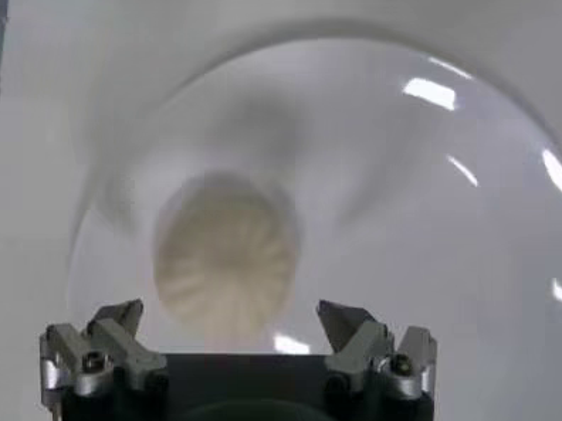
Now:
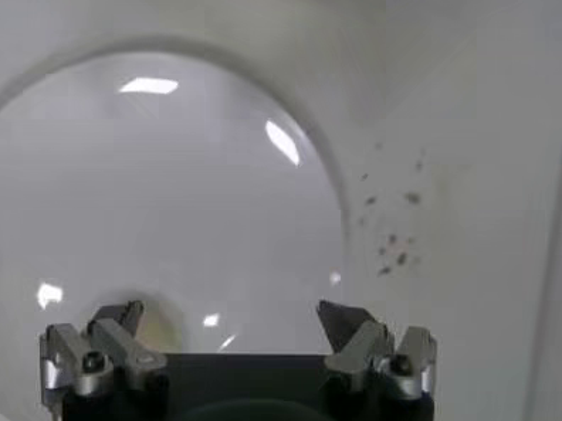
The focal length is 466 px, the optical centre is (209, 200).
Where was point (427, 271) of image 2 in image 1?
out of view
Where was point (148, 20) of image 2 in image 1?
[298, 2]
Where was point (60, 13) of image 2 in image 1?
[188, 7]
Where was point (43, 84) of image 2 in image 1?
[182, 96]
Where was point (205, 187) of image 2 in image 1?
[393, 211]
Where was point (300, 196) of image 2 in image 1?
[528, 211]
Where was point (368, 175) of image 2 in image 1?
out of view
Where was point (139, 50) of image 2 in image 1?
[291, 41]
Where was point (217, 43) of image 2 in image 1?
[390, 19]
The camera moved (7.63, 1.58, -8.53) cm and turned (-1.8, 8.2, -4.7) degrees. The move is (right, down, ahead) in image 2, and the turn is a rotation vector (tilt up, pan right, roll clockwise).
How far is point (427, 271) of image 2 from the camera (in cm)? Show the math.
Match in image 1: out of view, so can't triangulate
Depth: about 42.8 cm
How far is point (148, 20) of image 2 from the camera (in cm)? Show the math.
Match in image 1: (298, 2)
Lens distortion: small
With the camera's turn undone = (298, 2) rotated by (1.8, -8.2, 4.7) degrees = (247, -6)
Parallax in x = 247 - 148 = 99 px
Pixels from centre = 247 - 209 = 38 px
Depth = (focal length * move right - pixels from centre * move ahead) / parallax = (466 * 7.63 - 38 * (-8.53)) / 99 = (3555.58 - (-324.14)) / 99 = 3879.72 / 99 = 39.2 cm
